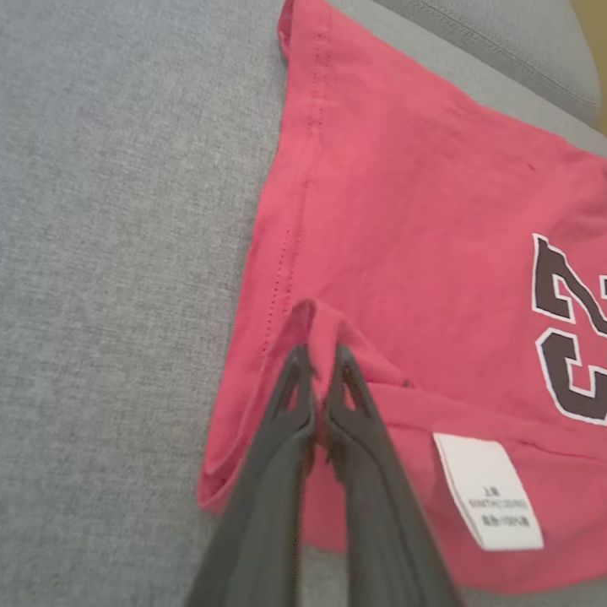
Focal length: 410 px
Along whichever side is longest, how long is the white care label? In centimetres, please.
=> I'd say 3.4 centimetres.
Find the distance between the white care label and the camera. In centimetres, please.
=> Estimated at 11.0 centimetres.
